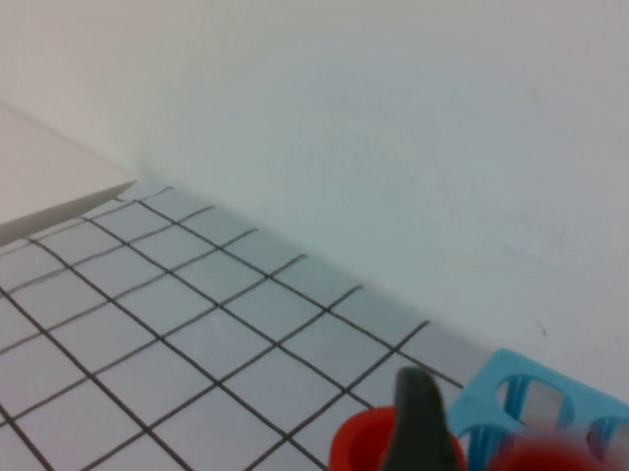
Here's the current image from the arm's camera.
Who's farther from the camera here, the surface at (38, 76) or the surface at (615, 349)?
the surface at (38, 76)
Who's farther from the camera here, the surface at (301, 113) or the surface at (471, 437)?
the surface at (301, 113)
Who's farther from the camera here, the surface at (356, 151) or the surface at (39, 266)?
the surface at (39, 266)
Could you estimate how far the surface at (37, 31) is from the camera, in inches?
20.5 in
